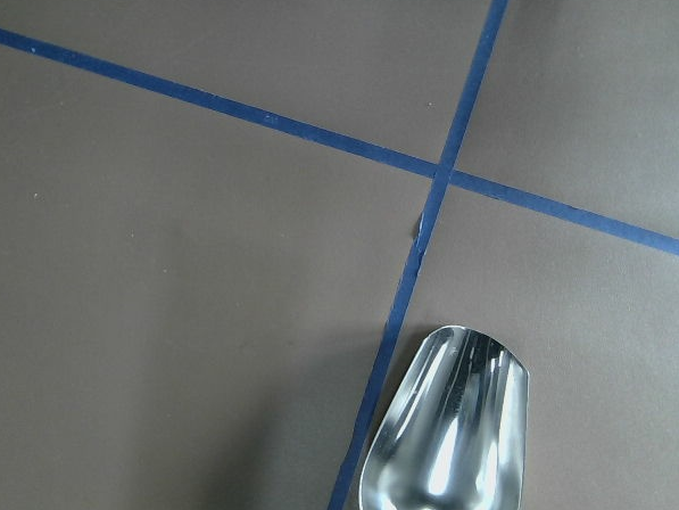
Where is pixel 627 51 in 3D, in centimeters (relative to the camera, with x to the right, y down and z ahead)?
(18.9, -13.3, 34.5)

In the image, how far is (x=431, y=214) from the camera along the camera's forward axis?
1.147ft

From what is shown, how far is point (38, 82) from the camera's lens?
35.1 cm

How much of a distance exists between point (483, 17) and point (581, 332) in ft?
0.71

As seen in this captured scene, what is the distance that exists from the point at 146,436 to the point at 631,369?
0.33 meters

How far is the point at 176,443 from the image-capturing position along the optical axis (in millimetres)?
357

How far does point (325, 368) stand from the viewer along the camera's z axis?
0.35 meters

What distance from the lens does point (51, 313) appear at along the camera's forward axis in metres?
0.35

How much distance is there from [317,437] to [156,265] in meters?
0.16

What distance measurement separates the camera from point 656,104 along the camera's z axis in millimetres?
345

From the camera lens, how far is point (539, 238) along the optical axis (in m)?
0.35

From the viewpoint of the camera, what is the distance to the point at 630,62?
345 mm

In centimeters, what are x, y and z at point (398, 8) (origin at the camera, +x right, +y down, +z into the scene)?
(3.9, -16.2, 34.6)

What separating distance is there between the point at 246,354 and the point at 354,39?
0.22 meters

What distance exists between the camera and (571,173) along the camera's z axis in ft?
1.14

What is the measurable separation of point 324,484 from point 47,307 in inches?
8.77

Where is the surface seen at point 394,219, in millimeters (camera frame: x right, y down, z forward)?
(36, -24, 350)

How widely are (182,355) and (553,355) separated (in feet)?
0.81
